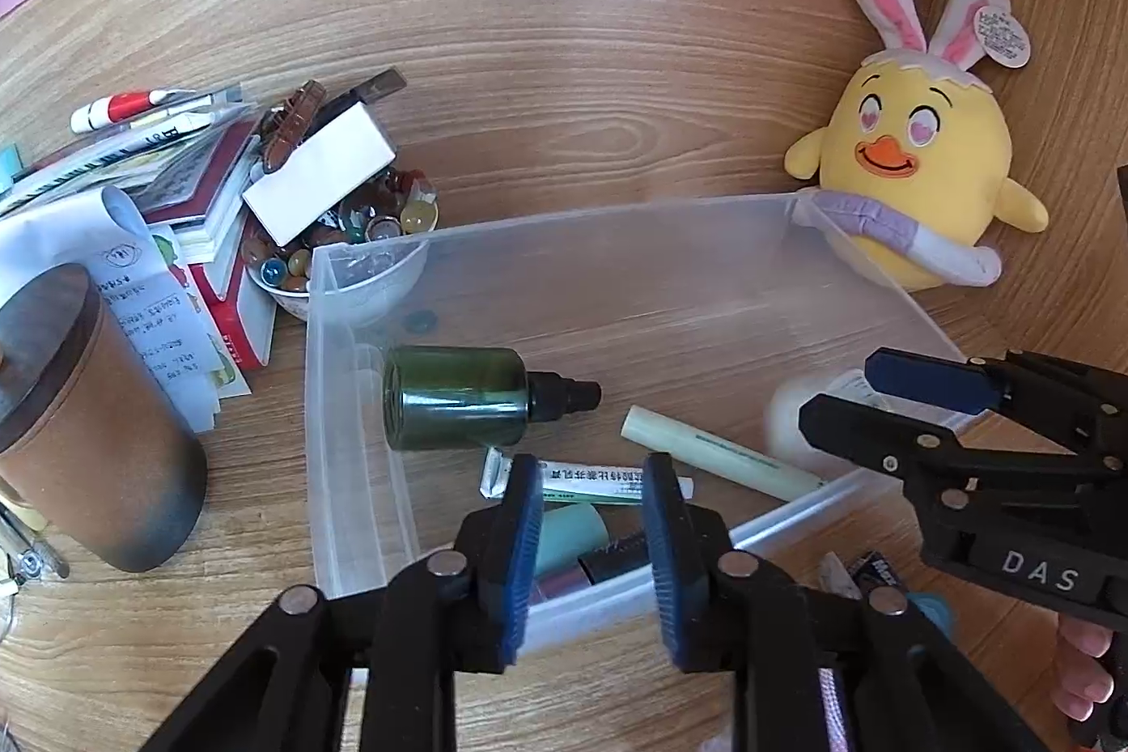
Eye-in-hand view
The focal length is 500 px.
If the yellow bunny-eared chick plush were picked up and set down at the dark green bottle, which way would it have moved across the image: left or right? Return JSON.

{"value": "left"}

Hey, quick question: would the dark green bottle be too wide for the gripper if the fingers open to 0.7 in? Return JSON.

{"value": true}

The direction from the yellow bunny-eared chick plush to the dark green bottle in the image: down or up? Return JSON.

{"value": "down"}

